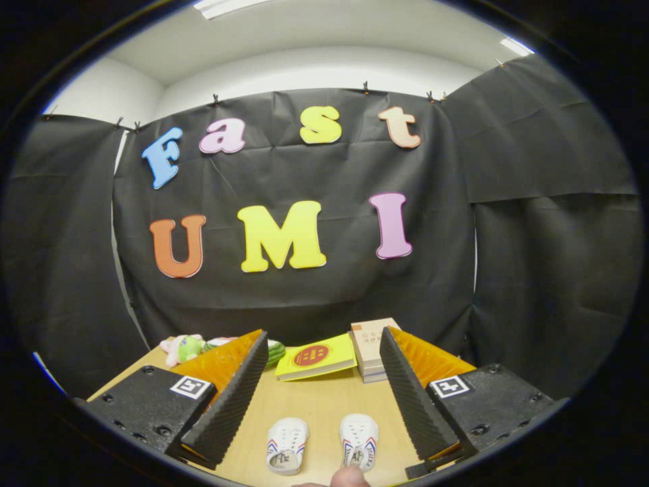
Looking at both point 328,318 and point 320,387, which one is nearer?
point 320,387

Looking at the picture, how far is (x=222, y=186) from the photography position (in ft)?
2.825

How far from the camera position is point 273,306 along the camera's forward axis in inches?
33.88

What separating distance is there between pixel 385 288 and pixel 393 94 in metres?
1.191

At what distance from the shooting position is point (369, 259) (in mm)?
902

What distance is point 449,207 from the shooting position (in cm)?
91.4

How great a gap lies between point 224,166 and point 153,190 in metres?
0.413

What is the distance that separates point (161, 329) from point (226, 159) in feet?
3.390

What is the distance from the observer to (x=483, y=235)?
0.864m

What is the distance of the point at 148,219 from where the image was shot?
799 millimetres

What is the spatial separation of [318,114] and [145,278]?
1257 millimetres

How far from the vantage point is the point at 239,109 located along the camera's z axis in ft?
2.760

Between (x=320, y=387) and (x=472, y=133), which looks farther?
(x=472, y=133)

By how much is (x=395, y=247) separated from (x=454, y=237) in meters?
0.322

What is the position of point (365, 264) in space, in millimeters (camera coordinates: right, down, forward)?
(171, 99, 900)

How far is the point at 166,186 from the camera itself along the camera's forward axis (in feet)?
2.674

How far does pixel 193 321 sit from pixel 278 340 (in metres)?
0.417

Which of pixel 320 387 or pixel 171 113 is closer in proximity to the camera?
pixel 320 387

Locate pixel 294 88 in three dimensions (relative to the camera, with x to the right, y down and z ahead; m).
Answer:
(-0.159, -0.944, 0.852)

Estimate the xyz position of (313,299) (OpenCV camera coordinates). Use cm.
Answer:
(-4.6, 26.8, 87.7)

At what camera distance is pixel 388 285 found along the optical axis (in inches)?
36.13
